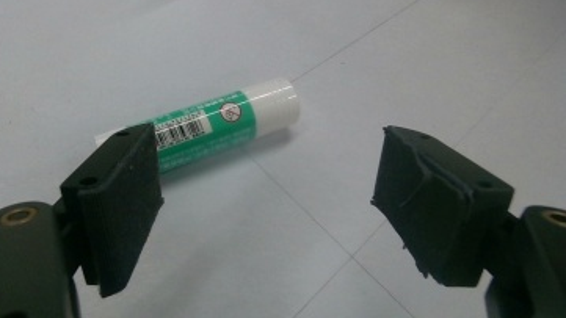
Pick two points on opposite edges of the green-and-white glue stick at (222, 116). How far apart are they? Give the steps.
True size ≈ 2.4 cm
Opposite edges: (216, 97), (233, 146)
Apparent size = √((233 − 216)² + (146 − 97)²) = 52 px
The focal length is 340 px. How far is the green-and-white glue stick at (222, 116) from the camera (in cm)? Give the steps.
Distance = focal length × true size / apparent size = 340 × 2.4 / 52 = 15.7 cm
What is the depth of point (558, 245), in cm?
6.3
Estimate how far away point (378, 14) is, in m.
0.243
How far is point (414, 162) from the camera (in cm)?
8.9
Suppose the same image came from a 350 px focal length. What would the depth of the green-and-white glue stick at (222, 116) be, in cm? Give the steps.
Distance = focal length × true size / apparent size = 350 × 2.4 / 52 = 16.2 cm
